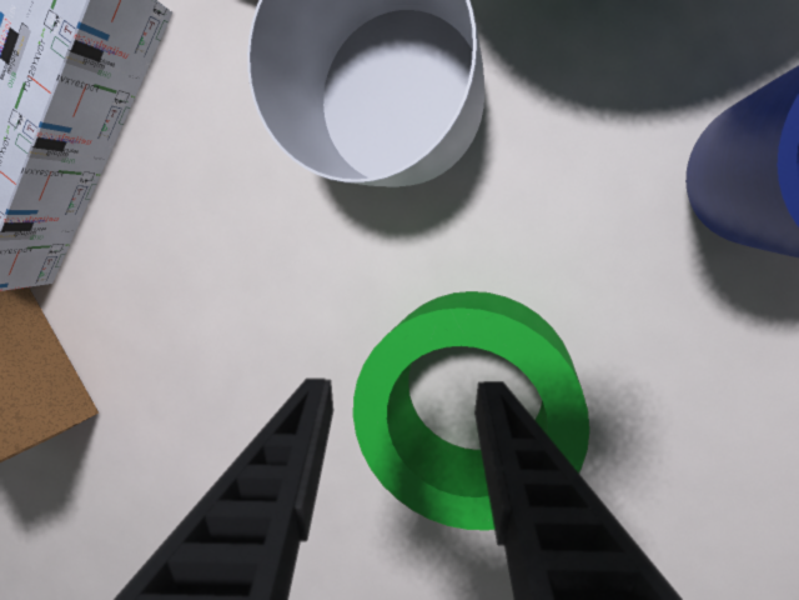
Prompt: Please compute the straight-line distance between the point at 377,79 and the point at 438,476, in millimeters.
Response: 208 millimeters

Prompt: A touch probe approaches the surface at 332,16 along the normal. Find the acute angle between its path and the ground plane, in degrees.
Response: 2°

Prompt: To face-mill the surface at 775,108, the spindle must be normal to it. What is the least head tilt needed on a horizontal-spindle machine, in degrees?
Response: 1°

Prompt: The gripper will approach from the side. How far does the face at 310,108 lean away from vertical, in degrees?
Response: 3°

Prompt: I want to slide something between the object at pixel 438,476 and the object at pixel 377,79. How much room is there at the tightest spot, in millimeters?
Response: 60 millimeters

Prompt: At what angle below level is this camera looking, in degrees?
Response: 72°

